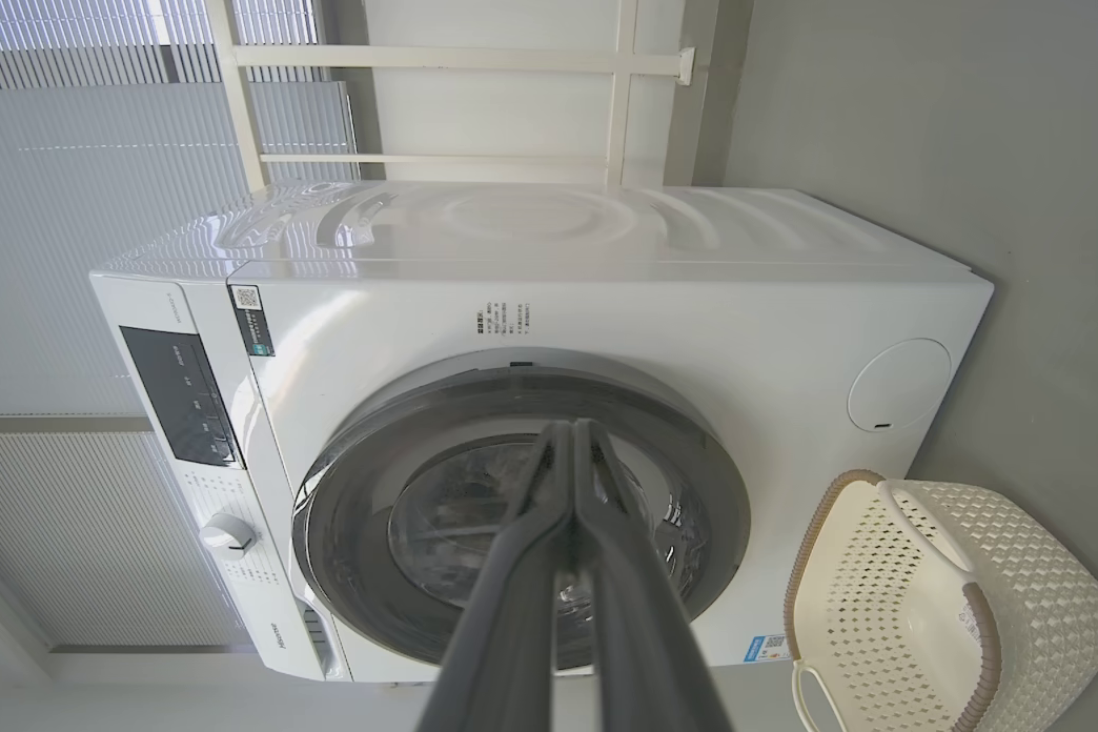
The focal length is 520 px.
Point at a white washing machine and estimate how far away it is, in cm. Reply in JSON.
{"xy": [368, 325], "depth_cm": 41.3}
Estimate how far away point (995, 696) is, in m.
0.32
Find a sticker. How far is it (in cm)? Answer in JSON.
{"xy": [246, 302], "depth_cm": 39.4}
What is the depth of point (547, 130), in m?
1.08
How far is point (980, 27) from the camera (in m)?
0.47
